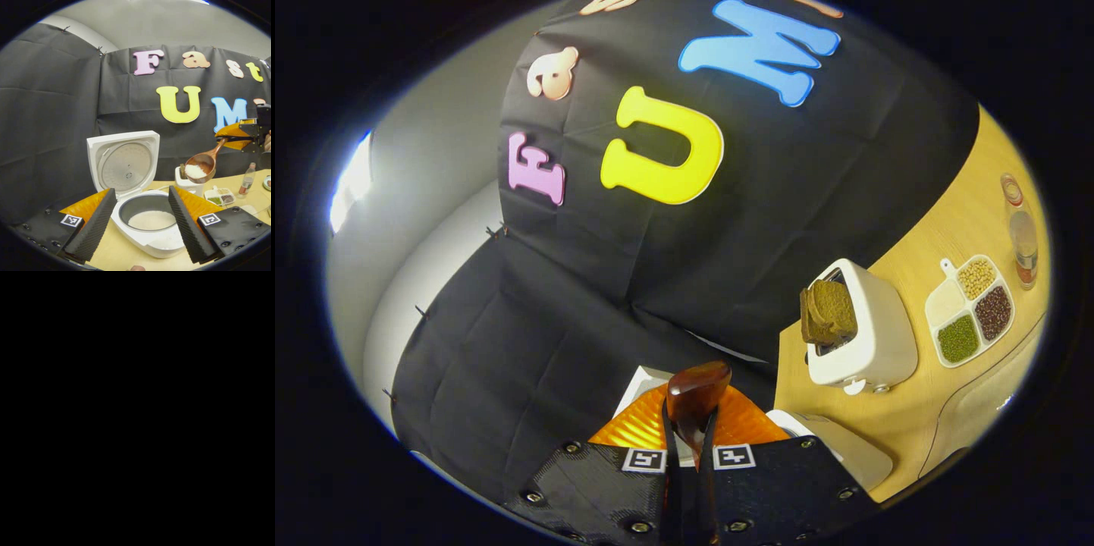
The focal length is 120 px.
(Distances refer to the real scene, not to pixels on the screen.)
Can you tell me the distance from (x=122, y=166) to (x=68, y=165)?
53.4 cm

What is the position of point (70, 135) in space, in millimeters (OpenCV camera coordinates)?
(-438, -3, 730)

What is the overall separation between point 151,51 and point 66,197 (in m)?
1.53

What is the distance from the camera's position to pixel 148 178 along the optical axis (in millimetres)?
459

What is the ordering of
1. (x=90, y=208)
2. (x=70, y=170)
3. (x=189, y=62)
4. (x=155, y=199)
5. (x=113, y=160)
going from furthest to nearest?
1. (x=189, y=62)
2. (x=70, y=170)
3. (x=155, y=199)
4. (x=113, y=160)
5. (x=90, y=208)

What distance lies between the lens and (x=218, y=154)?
75.5cm

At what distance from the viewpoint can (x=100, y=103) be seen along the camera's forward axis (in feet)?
3.21

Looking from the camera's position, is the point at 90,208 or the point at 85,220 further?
the point at 90,208

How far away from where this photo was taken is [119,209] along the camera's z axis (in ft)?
1.08

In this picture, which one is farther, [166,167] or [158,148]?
[166,167]

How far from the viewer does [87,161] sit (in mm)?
836

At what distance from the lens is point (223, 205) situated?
0.38 m

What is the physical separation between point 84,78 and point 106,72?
0.804 feet

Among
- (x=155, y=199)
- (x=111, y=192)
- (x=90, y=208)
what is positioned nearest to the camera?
(x=90, y=208)

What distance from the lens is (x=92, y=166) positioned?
28.0cm

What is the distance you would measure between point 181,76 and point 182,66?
0.13m

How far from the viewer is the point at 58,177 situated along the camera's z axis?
598 millimetres

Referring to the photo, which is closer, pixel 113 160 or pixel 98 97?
pixel 113 160

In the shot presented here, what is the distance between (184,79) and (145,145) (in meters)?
0.79

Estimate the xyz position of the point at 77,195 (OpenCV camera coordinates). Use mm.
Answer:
(-425, 490, 696)

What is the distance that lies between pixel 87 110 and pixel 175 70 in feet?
2.66

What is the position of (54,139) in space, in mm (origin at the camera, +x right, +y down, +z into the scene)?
(-498, 23, 610)

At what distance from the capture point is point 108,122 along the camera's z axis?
969mm
